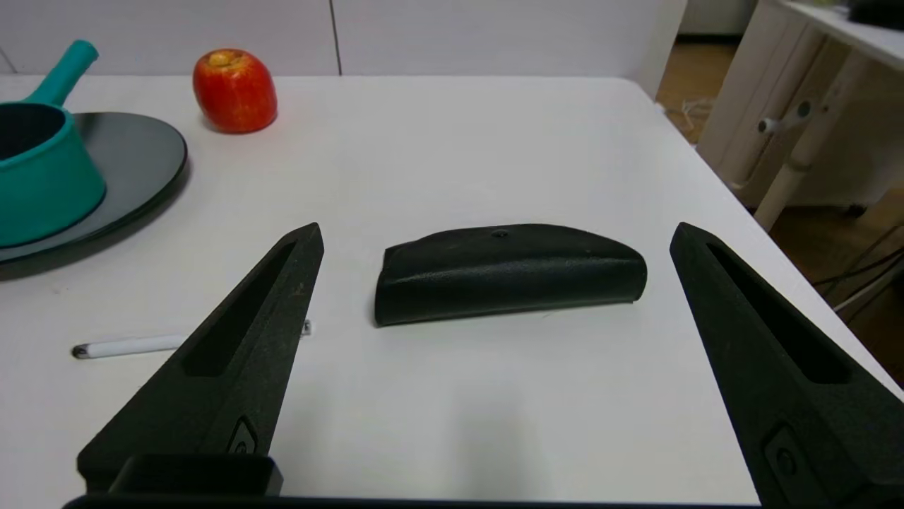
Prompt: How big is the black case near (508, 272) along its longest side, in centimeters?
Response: I'd put the black case near (508, 272) at 17.2 centimeters.

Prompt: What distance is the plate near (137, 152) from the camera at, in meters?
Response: Roughly 0.420 meters.

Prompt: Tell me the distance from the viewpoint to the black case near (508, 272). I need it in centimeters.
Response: 28.8 centimeters, roughly.

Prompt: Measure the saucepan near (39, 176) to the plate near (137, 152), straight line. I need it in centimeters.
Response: Roughly 11.0 centimeters in a straight line.

